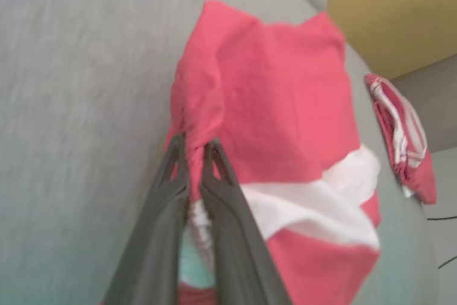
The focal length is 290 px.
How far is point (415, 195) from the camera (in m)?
0.480
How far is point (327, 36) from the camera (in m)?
0.221
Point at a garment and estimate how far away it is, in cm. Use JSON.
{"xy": [400, 124], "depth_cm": 41.3}
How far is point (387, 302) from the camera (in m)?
0.281
